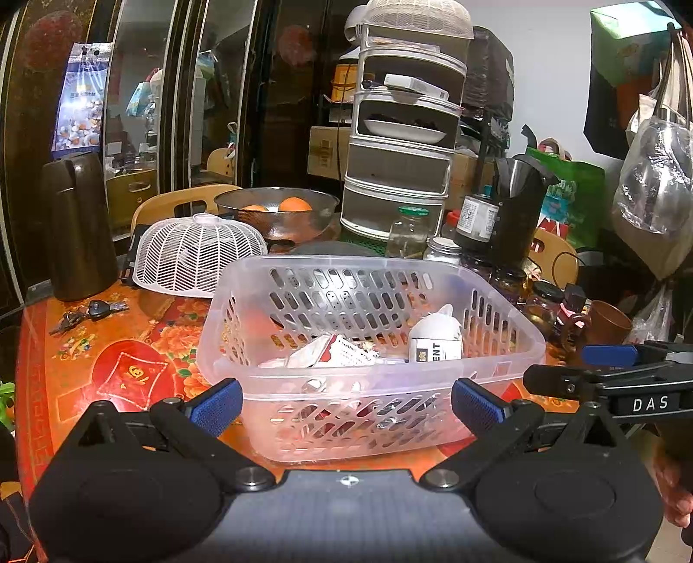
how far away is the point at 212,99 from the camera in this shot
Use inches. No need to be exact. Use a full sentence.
The point at 212,99 is at a depth of 71 in.
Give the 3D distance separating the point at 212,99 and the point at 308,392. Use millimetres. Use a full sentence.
A string stretched from the point at 212,99 to the point at 308,392 would measure 2396 mm.
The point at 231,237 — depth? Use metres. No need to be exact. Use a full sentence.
From the viewpoint of this photo, the point at 231,237 is 0.43 m away.
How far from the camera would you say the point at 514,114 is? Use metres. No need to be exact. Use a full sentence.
From where the picture was taken, the point at 514,114 is about 1.03 m away.
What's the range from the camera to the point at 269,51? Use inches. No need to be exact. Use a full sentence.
The estimated depth of the point at 269,51 from the camera is 36 in.
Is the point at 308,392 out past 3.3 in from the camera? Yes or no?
yes
